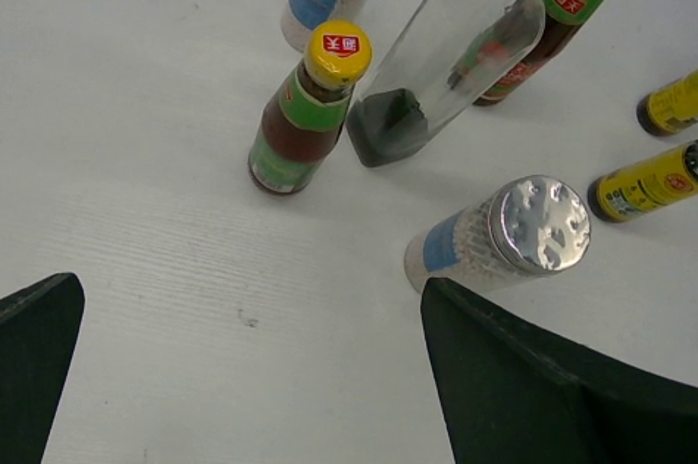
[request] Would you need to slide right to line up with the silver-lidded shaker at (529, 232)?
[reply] yes
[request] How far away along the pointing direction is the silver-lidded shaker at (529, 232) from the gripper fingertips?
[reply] 115 millimeters
